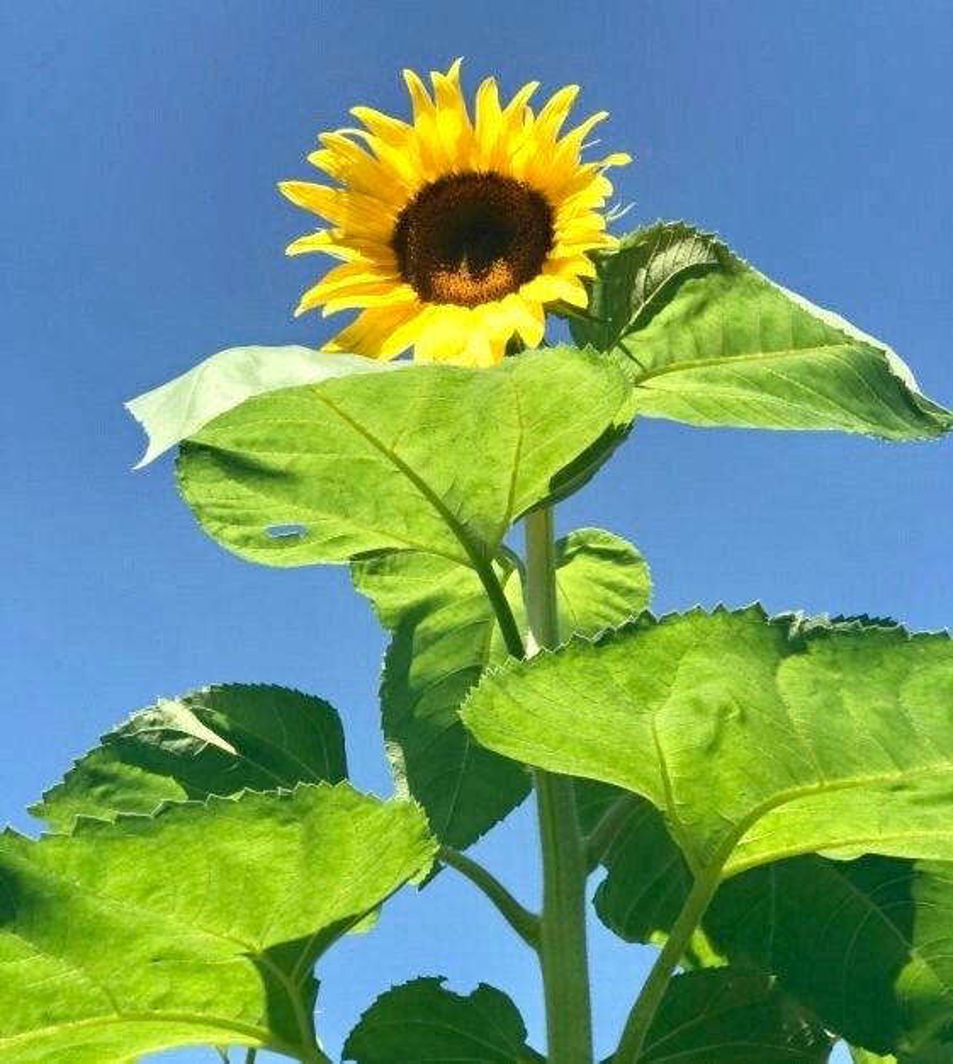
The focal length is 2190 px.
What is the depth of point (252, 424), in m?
1.136
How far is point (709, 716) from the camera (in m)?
1.054
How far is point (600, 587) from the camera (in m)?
1.447
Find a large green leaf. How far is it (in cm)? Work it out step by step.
Pixel: (403, 458)
Edges: (186, 498), (627, 413)
Apparent size = √((627 − 186)² + (498 − 413)²) = 449 px
Real size ≈ 24.0 cm
Distance = focal length × real size ÷ apparent size = 2190 × 24.0 ÷ 449 = 117.1 cm
